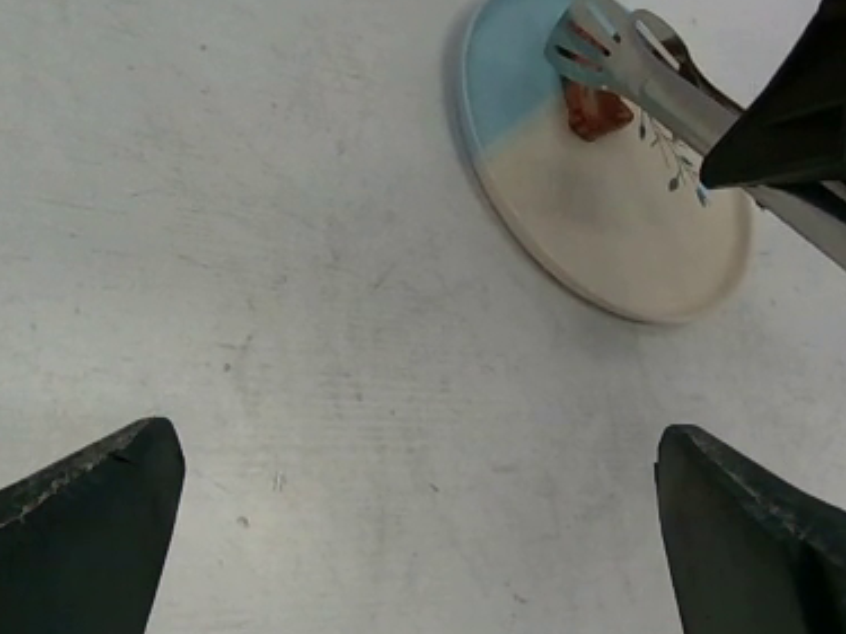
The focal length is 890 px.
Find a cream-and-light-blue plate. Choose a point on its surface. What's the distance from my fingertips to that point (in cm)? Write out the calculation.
Where the fingertips would meet: pixel (413, 442), depth ≈ 14.9 cm
Cream-and-light-blue plate: pixel (610, 215), depth ≈ 46.1 cm
Forward = object depth - fingertip depth = 46.1 - 14.9 = 31.2 cm
Right of the fingertips ≈ 9.1 cm
Down from the fingertips ≈ -8.3 cm
Distance = sqrt(forward^2 + right^2 + down^2) = sqrt(31.2^2 + 9.1^2 + (-8.3)^2) = 33.5 cm
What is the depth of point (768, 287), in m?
0.54
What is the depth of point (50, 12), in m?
0.33
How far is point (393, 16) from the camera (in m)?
0.43
